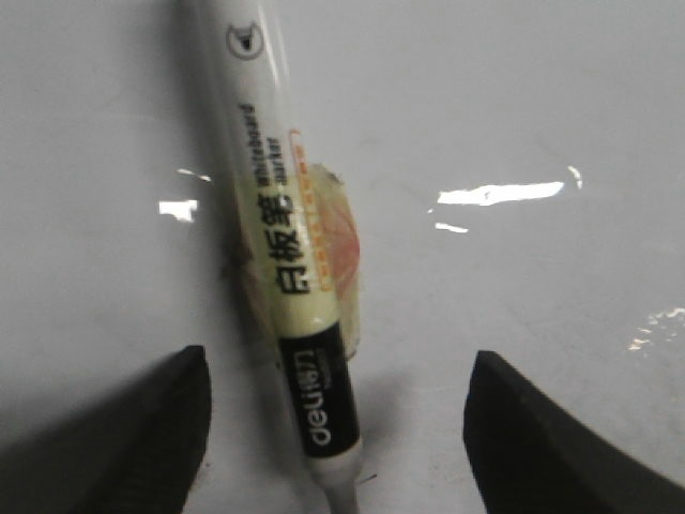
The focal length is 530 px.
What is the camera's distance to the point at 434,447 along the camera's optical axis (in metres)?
0.159

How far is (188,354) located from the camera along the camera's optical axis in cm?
10.5

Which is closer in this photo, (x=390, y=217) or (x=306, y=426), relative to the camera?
(x=306, y=426)

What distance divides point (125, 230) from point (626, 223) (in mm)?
153

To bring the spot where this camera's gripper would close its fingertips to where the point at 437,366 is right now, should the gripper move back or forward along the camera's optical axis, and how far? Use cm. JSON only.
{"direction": "forward", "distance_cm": 3.9}

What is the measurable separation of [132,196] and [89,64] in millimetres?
28

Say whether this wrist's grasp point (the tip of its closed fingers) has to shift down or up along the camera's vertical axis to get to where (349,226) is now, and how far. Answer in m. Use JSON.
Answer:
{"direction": "up", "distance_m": 0.035}

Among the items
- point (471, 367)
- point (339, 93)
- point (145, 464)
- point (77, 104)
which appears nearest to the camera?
point (145, 464)

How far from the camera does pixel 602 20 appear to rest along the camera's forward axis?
6.32 inches

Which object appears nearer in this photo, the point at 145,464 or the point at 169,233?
the point at 145,464

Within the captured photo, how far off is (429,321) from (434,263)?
1.7cm

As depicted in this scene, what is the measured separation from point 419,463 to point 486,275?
2.33 inches

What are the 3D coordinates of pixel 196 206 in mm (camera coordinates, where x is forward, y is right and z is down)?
(123, -34, -7)

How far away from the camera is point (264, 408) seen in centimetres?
13.6

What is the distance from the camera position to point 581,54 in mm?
159

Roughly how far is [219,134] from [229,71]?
1.05 inches

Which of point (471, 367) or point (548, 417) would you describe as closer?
point (548, 417)

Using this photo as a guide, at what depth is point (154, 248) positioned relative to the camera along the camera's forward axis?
120mm

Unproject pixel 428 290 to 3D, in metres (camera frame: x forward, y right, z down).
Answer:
(0.150, 0.024, 0.016)

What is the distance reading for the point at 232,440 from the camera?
0.134 m

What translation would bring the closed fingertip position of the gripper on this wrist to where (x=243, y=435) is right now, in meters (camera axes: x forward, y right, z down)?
(0.019, -0.025, 0.018)

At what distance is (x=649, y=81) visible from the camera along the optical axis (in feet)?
0.561

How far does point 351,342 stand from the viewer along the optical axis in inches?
4.93

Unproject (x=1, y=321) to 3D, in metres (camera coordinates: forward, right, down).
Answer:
(0.110, -0.071, 0.018)

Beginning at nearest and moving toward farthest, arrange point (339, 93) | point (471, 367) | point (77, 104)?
point (77, 104) → point (339, 93) → point (471, 367)

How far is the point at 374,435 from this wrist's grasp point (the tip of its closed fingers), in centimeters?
4.2

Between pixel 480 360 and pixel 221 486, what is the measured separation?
7.4cm
